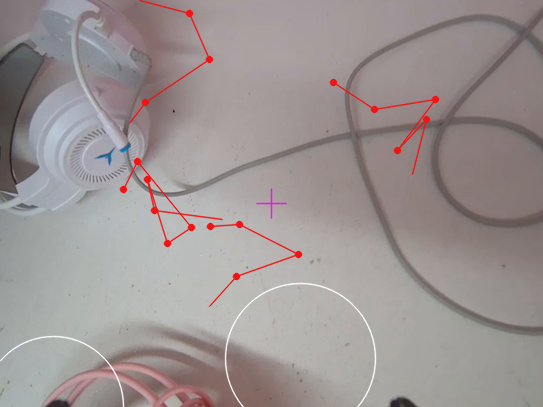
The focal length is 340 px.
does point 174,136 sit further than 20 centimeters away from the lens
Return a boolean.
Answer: True
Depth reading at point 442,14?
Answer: 33.0 centimeters.
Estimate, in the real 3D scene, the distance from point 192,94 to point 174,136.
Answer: 4.5 centimeters.
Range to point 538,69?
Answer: 30.5 centimeters.
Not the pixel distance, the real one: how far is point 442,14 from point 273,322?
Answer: 29.2 centimeters.
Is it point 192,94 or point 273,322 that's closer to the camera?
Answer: Point 273,322.
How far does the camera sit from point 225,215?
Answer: 30.0 centimeters.
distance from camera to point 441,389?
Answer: 24.6 centimeters.
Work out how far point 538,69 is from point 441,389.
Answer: 24.5 centimeters.
